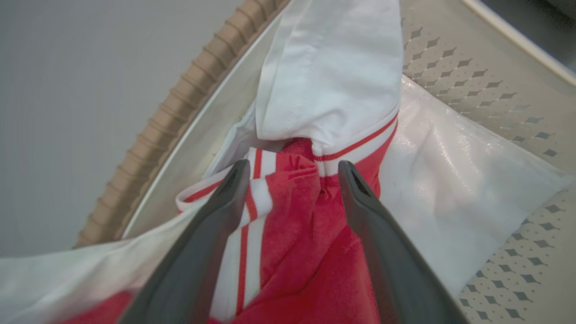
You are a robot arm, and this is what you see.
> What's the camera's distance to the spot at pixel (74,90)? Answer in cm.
Around 22.3 centimeters.
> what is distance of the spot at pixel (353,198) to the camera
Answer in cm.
Around 8.3 centimeters.
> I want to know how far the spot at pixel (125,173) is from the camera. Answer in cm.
Around 7.7 centimeters.
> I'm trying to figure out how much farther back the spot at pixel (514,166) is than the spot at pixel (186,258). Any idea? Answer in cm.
Around 10.0 centimeters.
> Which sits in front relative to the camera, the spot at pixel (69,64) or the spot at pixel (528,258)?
The spot at pixel (528,258).
